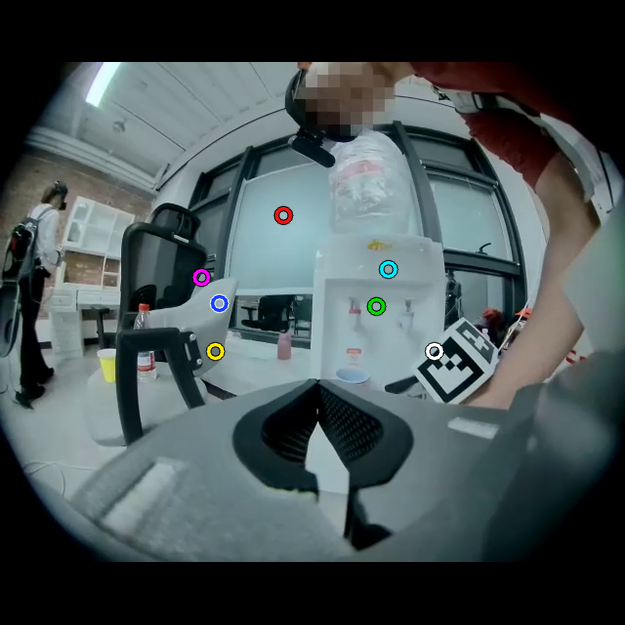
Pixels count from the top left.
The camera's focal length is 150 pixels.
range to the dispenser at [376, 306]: 12.5 in.
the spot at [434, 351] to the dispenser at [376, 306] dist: 7.6 in.
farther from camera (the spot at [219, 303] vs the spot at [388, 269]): The spot at [219, 303].
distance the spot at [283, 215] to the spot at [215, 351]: 46.6 in.
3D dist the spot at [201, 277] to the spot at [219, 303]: 58.6 in.
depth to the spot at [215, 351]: 11.7 in.
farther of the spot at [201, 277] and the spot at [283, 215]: The spot at [201, 277].
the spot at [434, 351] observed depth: 5.2 in.
